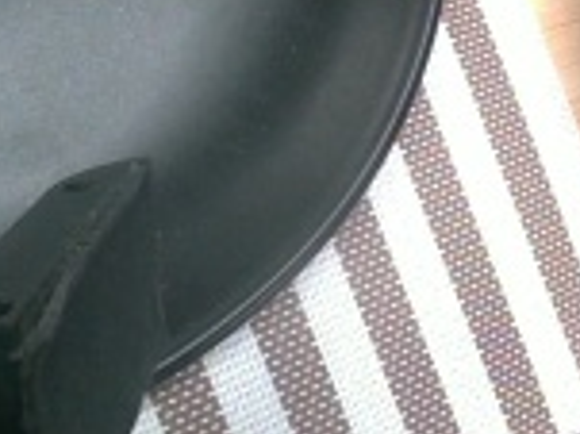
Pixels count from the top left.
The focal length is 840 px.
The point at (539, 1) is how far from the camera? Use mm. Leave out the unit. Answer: 199
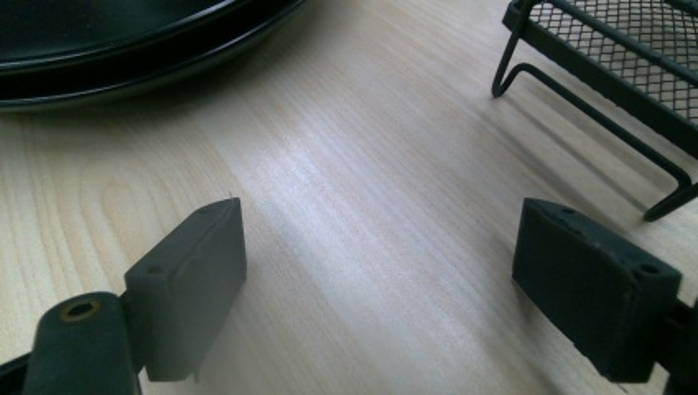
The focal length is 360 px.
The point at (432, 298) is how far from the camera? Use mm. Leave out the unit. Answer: 99
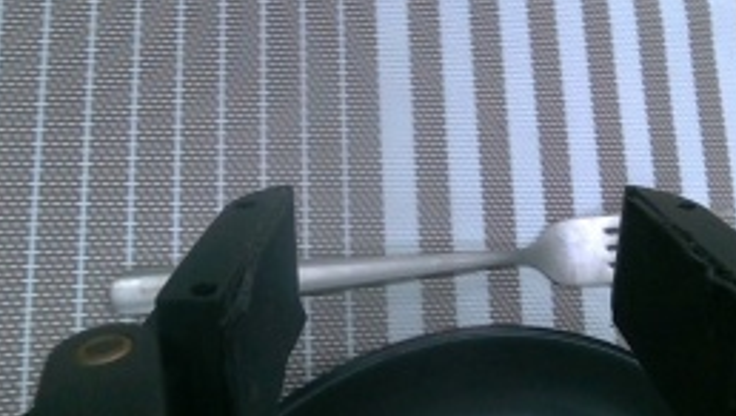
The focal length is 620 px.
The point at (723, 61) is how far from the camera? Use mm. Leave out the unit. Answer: 236
